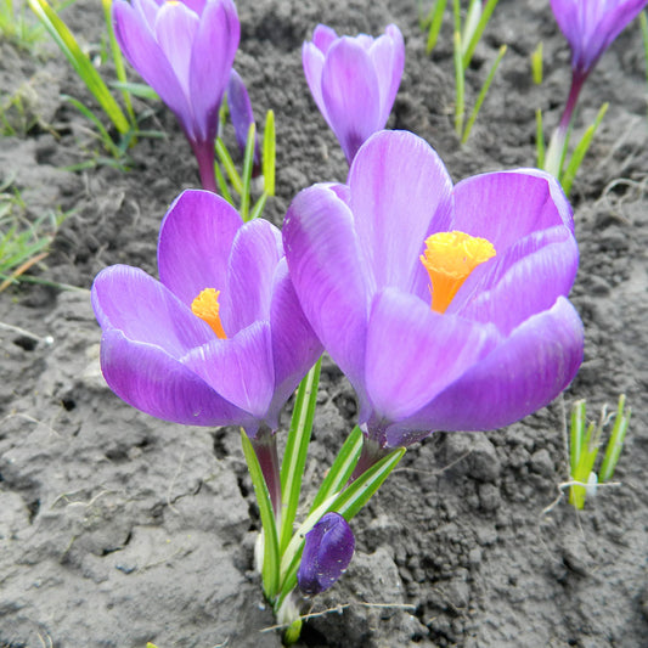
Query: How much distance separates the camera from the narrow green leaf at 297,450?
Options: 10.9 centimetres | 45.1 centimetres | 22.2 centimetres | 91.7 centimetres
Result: 22.2 centimetres
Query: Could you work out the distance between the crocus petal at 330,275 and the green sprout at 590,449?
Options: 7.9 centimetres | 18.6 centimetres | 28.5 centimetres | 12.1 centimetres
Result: 12.1 centimetres
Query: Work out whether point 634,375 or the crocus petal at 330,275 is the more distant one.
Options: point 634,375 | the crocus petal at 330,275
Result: point 634,375
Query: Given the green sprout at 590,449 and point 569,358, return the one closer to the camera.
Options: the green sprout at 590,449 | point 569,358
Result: point 569,358
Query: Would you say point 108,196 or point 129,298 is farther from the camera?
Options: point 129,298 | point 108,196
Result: point 108,196
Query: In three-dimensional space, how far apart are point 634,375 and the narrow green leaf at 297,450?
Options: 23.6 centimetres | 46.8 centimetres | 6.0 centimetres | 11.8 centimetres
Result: 11.8 centimetres
